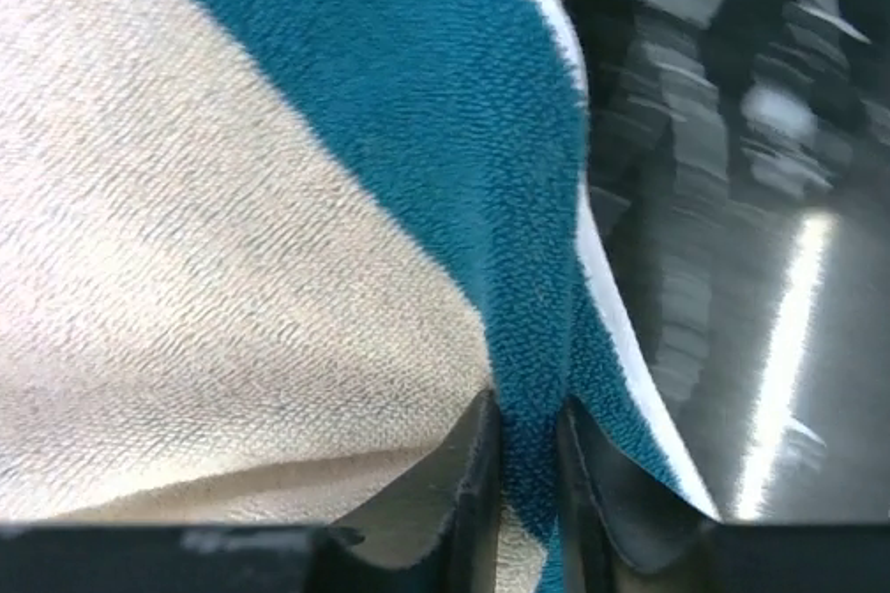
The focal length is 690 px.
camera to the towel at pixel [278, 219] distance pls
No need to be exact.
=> About 13cm.
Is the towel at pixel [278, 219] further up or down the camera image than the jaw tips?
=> Up.
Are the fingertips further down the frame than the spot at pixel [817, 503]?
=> No.
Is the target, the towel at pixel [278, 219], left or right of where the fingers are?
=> Left.
